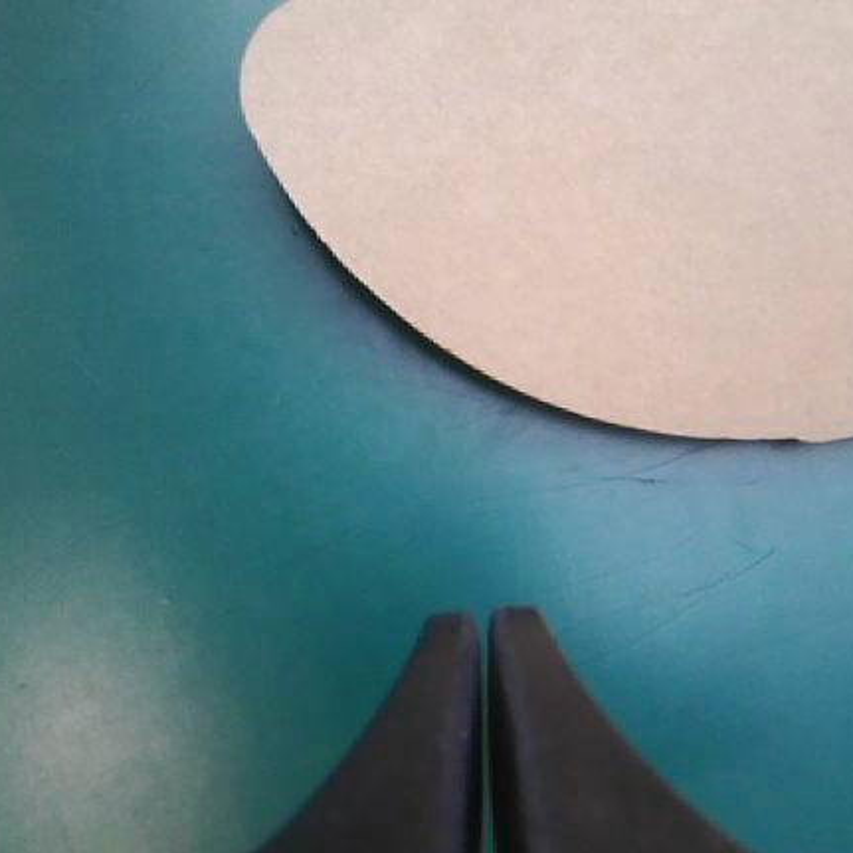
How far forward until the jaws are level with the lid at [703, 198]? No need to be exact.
88 millimetres.
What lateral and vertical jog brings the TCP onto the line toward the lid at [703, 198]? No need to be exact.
Right by 43 millimetres, up by 46 millimetres.
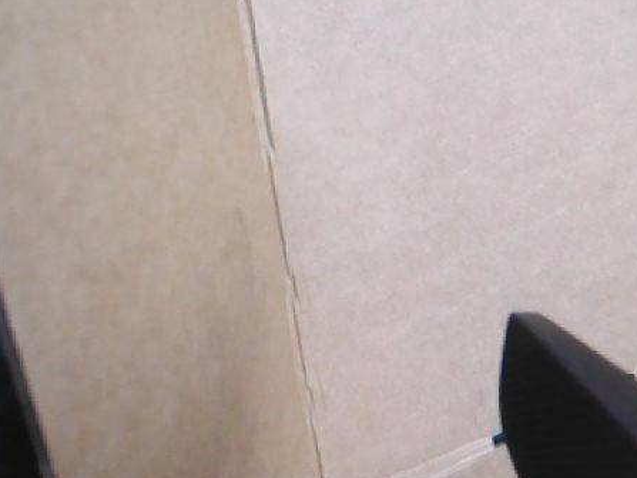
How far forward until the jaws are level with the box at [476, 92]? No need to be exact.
90 millimetres.
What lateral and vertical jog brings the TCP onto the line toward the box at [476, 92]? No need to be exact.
Right by 52 millimetres, up by 27 millimetres.
